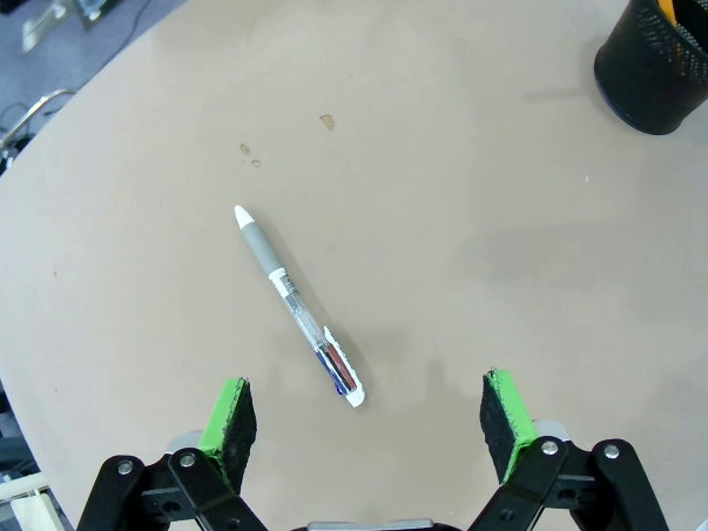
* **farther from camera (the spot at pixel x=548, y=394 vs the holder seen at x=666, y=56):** spot at pixel x=548, y=394
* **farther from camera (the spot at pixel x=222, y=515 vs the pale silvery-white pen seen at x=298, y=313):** pale silvery-white pen seen at x=298, y=313
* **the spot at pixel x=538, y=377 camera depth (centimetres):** 23
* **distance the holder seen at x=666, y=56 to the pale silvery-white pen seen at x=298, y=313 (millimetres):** 257
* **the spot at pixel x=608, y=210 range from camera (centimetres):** 23
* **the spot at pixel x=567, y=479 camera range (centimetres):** 9
